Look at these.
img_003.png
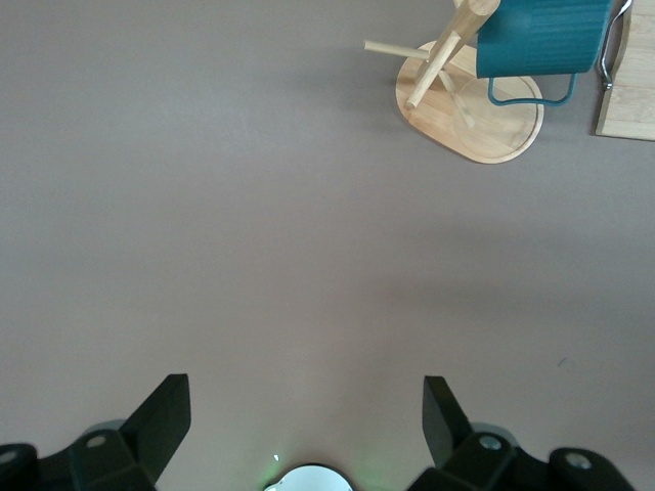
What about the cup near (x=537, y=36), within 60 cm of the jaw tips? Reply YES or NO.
YES
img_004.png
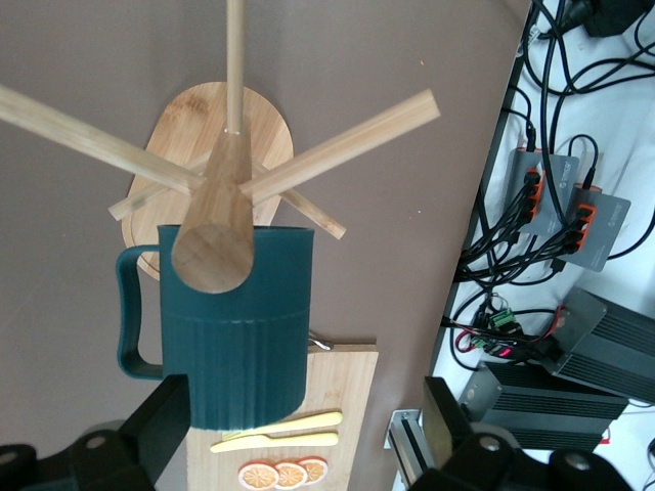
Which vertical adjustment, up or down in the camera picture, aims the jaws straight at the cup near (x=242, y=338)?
up
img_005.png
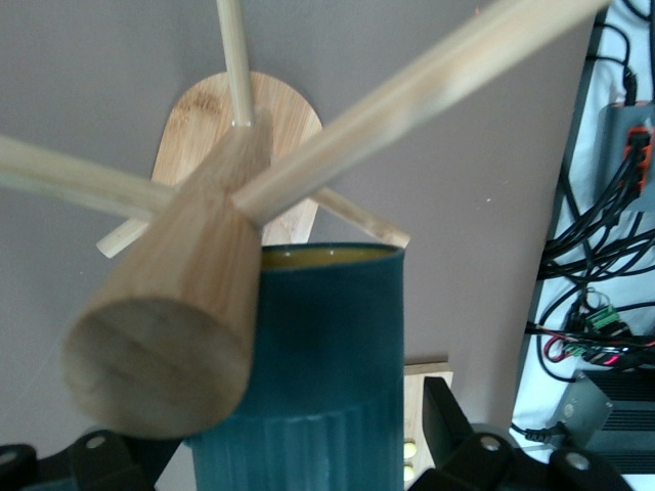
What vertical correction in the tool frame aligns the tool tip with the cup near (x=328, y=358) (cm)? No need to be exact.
up: 4 cm
